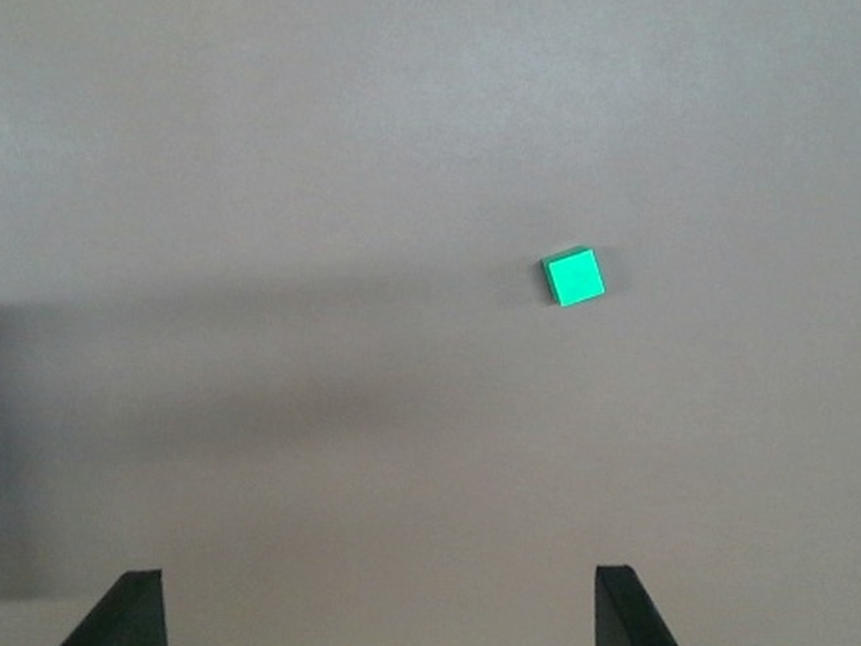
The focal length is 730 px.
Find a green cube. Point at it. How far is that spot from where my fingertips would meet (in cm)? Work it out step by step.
Where the fingertips would meet: at (381, 579), depth ≈ 16.4 cm
Green cube: at (573, 272), depth ≈ 55.9 cm
Forward = object depth - fingertip depth = 55.9 - 16.4 = 39.5 cm
Right of the fingertips ≈ 12.0 cm
Down from the fingertips ≈ -9.0 cm
Straight-line distance = √(forward² + right² + down²) = √(39.5² + 12.0² + (-9.0)²) = 42.3 cm
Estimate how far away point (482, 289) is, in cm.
59.5
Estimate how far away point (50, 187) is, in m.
0.58
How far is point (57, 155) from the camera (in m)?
0.57
